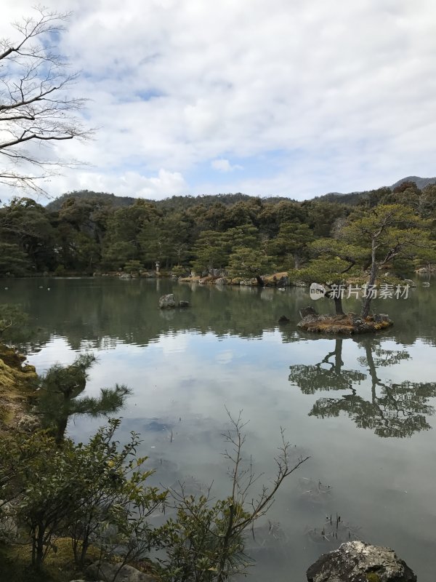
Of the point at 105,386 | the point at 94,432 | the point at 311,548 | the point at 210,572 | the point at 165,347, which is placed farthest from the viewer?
the point at 165,347

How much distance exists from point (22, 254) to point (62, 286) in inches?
453

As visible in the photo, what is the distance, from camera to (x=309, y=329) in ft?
46.7

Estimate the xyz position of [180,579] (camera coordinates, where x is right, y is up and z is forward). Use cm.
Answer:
(-24, -184, 253)

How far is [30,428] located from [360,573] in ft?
13.3

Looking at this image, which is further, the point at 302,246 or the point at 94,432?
the point at 302,246

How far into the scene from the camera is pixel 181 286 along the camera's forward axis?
3288cm

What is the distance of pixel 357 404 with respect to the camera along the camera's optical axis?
22.8 feet

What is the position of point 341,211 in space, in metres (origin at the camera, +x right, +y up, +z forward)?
(15.24, 9.79, 48.66)

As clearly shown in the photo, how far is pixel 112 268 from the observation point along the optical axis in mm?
47781

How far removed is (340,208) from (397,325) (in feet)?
121

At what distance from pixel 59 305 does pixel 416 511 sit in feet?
64.0

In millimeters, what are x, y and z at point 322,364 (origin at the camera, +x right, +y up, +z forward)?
(2556, -1808, 9695)

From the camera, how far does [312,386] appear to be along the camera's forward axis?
26.3ft

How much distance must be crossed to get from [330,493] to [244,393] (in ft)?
10.9

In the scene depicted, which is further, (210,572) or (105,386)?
(105,386)

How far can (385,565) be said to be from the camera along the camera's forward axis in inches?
109

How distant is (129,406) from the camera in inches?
275

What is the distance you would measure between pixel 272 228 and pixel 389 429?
4319 cm

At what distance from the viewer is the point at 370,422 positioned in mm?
6172

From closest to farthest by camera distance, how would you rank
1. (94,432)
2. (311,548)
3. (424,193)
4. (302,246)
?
(311,548), (94,432), (302,246), (424,193)

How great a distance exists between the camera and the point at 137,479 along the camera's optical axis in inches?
98.5

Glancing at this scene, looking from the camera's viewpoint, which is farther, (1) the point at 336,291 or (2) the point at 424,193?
(2) the point at 424,193
